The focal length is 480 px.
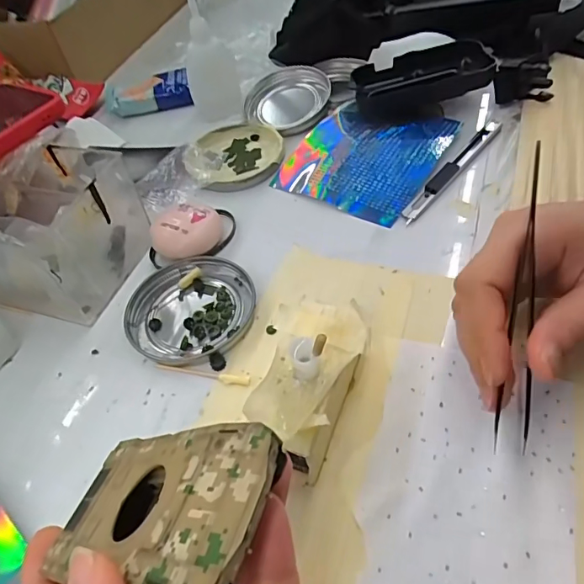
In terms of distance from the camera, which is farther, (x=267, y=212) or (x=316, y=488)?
(x=267, y=212)

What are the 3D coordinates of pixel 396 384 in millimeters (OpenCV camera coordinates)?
(55, 49, 252)

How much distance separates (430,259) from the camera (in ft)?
1.004

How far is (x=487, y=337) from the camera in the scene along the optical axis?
201 mm

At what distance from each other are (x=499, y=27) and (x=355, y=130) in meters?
0.182

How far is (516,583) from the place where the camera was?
190 mm

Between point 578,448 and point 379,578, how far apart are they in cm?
10.7

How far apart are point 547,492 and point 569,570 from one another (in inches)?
1.16

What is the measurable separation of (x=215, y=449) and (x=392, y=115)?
33.4cm

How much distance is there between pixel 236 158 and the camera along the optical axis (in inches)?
15.91

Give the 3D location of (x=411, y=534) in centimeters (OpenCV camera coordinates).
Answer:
(5.1, 10.4, 20.6)

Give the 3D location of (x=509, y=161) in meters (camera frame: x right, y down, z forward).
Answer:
(0.161, -0.097, 0.356)

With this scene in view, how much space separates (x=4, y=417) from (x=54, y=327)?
61 millimetres

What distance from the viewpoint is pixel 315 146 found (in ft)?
1.263

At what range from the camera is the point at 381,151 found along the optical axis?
36.7 centimetres

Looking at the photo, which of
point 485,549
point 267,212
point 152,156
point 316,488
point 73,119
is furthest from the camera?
point 73,119

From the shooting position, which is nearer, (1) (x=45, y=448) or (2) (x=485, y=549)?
(2) (x=485, y=549)

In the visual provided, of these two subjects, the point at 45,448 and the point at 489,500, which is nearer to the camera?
the point at 489,500

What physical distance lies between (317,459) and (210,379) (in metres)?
0.075

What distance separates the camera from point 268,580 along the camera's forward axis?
0.134 meters

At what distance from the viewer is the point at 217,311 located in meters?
0.296

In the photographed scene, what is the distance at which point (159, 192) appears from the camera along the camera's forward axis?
36.9 cm

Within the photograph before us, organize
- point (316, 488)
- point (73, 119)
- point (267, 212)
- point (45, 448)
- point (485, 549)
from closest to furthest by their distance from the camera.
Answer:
1. point (485, 549)
2. point (316, 488)
3. point (45, 448)
4. point (267, 212)
5. point (73, 119)
